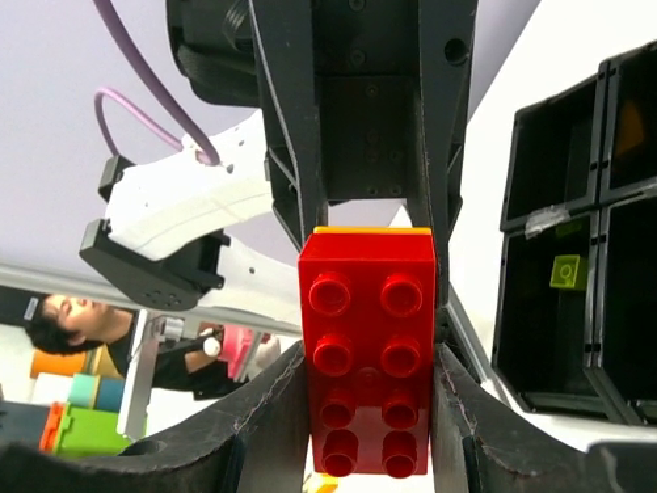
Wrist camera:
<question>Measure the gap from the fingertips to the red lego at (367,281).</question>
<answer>Approximately 3.2 cm.</answer>
